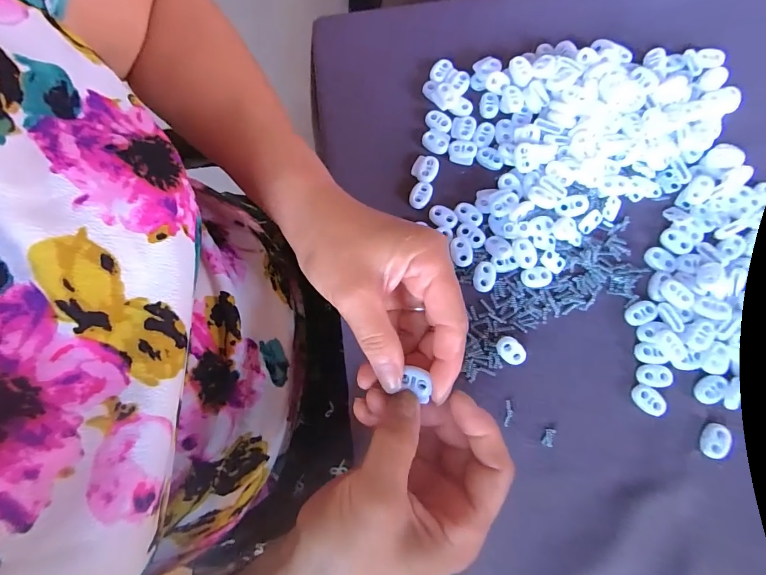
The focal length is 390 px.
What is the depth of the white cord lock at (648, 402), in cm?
26.4
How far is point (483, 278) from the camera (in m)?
0.280
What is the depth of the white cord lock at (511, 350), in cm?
27.3
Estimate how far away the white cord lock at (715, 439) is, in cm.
25.7
